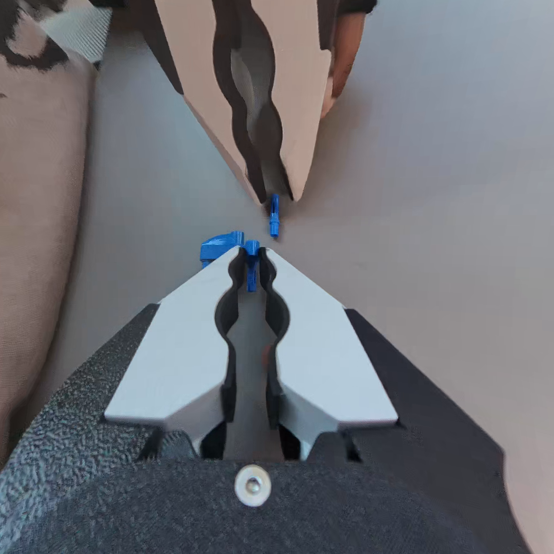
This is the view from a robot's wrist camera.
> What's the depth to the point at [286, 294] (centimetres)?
10.1cm.
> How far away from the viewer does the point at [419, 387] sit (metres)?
0.073m.
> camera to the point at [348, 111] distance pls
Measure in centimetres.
17.0cm.
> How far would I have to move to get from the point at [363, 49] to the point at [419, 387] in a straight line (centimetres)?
18.7cm.
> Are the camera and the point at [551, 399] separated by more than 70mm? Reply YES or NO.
YES.
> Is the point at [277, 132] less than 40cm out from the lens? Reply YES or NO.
YES.
